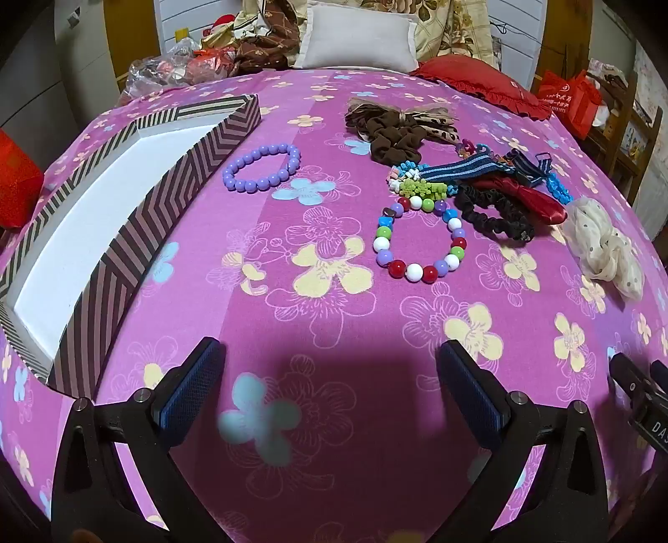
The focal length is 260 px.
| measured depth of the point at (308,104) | 0.306 m |
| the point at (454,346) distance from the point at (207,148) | 0.221 m |
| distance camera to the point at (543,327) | 0.116 m |
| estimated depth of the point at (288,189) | 0.182 m |
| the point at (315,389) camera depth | 0.103 m |
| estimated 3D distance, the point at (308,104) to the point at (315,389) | 0.353 m |
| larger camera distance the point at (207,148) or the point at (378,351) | the point at (207,148) |
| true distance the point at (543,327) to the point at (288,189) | 0.200 m |
